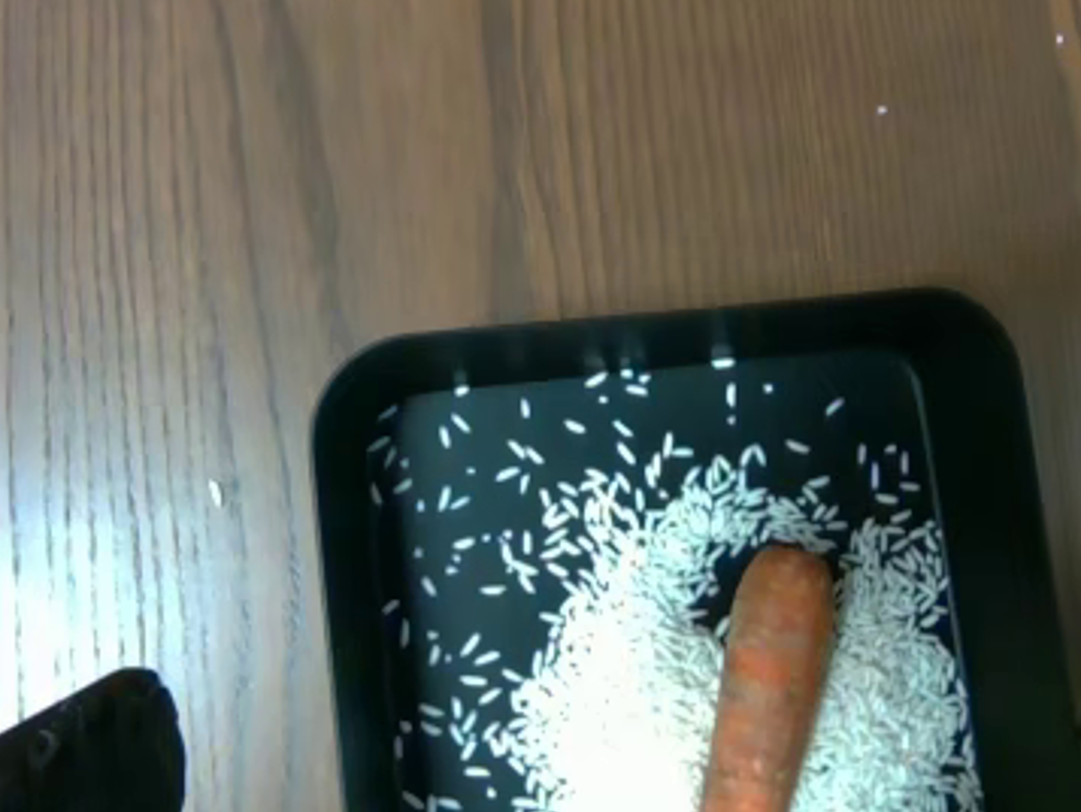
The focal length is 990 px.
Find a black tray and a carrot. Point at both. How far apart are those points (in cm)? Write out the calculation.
Black tray: at (906, 352), depth ≈ 30.0 cm
Carrot: at (785, 595), depth ≈ 26.5 cm
Gap across the image ≈ 7.8 cm
Depth gap = 30.0 - 26.5 = 3.5 cm
Total distance = √(gap across the image² + depth gap²) = √(7.8² + 3.5²) = 8.5 cm
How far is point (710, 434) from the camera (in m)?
0.291
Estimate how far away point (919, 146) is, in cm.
31.9
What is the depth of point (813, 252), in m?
0.307
